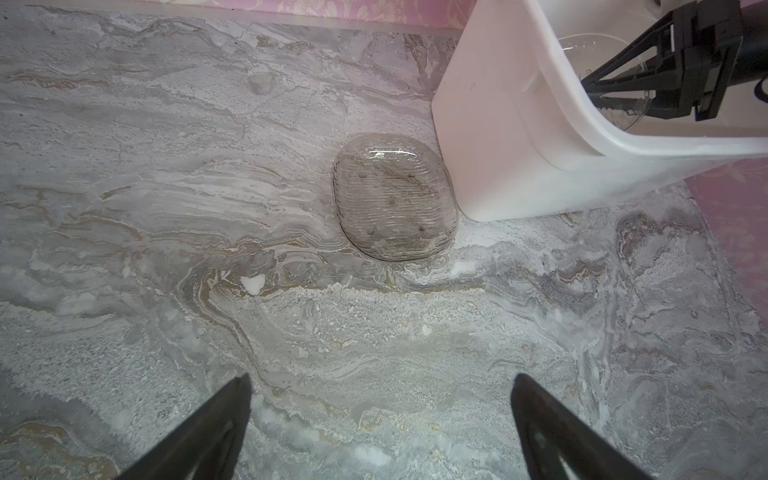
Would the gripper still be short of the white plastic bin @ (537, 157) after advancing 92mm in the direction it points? Yep.
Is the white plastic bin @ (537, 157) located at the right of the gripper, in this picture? Yep.
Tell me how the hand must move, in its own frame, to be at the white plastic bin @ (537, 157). Right 129mm, then up 43mm, then forward 157mm.
